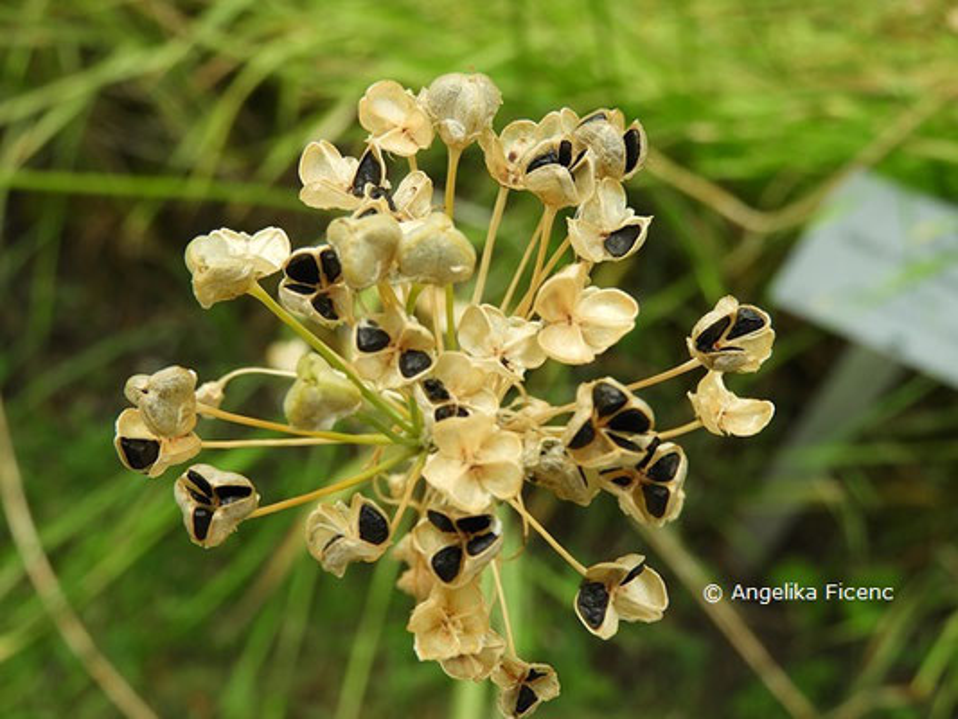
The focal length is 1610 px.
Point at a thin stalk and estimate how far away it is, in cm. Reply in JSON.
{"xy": [333, 486], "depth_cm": 11.0}
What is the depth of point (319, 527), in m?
0.11
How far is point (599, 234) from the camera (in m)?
0.11
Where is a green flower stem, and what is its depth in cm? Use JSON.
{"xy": [328, 355], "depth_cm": 10.6}
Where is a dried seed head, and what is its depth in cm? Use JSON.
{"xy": [232, 261], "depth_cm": 10.5}
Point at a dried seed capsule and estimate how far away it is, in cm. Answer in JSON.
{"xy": [212, 502], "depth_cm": 10.6}
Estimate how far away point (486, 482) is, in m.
0.10
